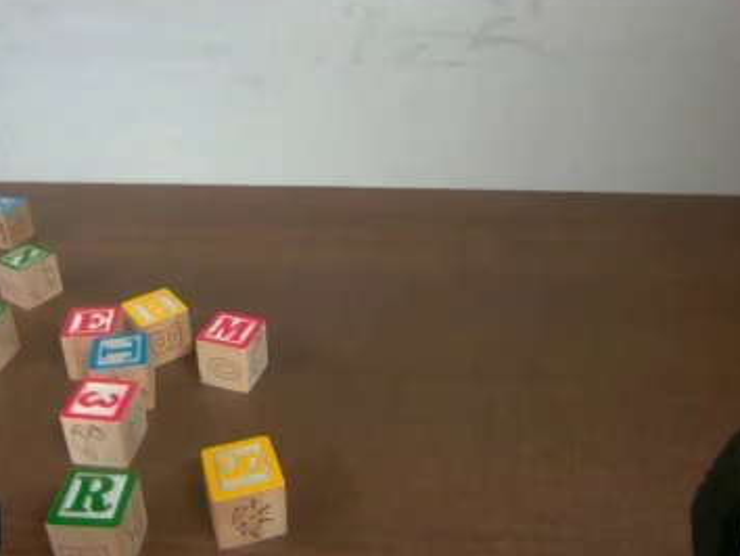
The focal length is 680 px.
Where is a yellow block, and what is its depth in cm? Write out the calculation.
Location: (243, 473)
Edges: (208, 476), (277, 461)
Size in pixels = √((277 - 208)² + (476 - 461)²) = 71 px
True size ≈ 3.0 cm
Depth = focal length × true size / size in pixels = 680 × 3.0 / 71 = 28.7 cm
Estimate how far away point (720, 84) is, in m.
0.556
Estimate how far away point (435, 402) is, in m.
0.368
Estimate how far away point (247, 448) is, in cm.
29.7
